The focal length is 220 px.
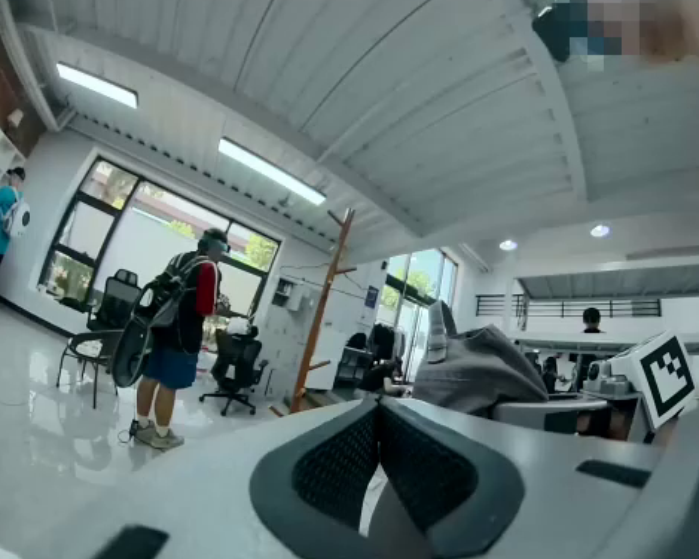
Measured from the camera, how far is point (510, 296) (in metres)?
1.270

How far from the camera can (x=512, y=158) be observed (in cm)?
152.2

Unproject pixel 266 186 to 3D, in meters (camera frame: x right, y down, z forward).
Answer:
(-1.185, -1.327, 3.018)

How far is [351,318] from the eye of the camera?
423.0cm

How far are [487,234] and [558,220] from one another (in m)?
0.803

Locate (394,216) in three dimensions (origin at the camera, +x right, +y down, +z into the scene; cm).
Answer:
(54.0, -76.6, 261.5)

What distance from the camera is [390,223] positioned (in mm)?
3181

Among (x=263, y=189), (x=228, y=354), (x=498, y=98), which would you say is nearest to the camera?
(x=498, y=98)

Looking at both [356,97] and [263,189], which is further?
[263,189]

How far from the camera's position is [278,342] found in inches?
122.78

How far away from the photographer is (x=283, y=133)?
1.842 metres

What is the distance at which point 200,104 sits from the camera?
173.8 centimetres

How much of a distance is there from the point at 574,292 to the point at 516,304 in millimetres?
5946

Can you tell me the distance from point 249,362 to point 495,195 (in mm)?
3134

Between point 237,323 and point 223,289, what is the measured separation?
1782 millimetres

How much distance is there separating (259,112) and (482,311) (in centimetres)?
705.7

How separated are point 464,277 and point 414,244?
402.8 centimetres

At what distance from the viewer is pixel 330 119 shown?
1752mm

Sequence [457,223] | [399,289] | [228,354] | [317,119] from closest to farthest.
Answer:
[317,119]
[228,354]
[457,223]
[399,289]

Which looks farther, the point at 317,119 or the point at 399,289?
the point at 399,289

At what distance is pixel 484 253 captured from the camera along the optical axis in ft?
20.236

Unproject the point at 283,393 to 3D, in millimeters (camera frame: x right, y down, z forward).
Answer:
(-990, 1664, 3035)

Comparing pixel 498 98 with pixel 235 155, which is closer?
pixel 498 98
